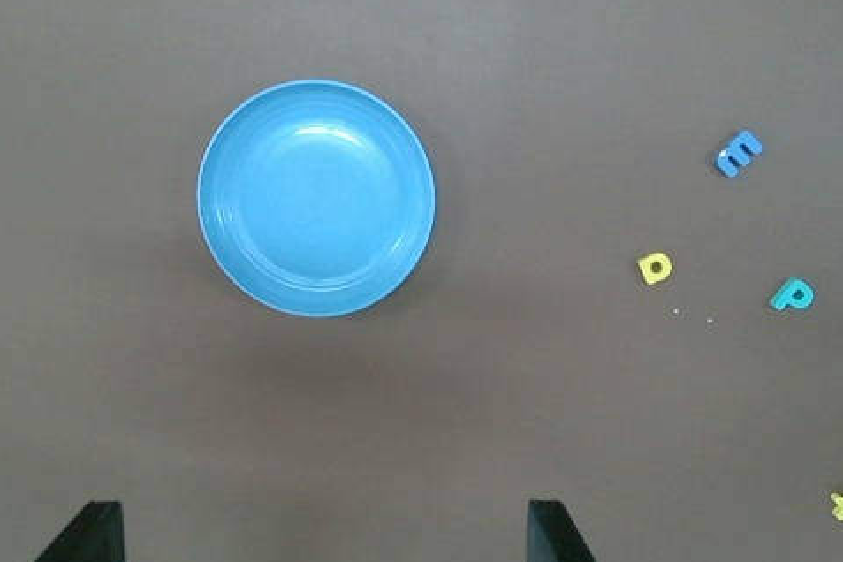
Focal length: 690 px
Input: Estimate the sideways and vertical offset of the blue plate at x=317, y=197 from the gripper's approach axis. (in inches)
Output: 1.4in to the left, then 3.0in up.
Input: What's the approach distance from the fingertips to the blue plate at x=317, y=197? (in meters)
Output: Approx. 0.428m.
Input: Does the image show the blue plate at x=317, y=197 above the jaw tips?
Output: Yes.
